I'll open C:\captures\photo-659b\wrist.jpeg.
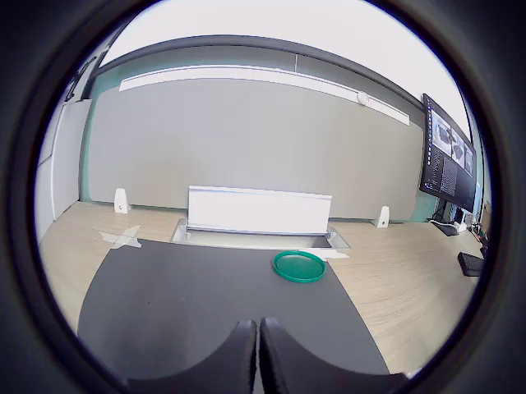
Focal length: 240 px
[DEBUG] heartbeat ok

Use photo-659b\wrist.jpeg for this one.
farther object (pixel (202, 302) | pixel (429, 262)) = pixel (429, 262)
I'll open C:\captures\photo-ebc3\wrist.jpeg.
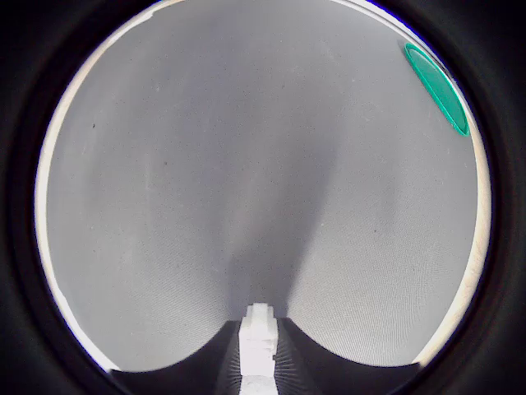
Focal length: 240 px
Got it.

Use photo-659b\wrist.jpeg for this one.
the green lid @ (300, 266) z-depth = 36.6 centimeters
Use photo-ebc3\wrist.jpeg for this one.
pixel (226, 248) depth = 8.2 centimeters
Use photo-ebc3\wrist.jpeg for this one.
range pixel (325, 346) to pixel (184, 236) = 7.8 centimeters
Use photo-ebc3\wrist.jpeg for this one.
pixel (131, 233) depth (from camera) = 8.3 centimeters
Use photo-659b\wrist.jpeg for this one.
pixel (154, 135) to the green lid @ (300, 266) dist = 39.6 centimeters
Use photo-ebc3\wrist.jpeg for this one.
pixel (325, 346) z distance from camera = 8.1 centimeters
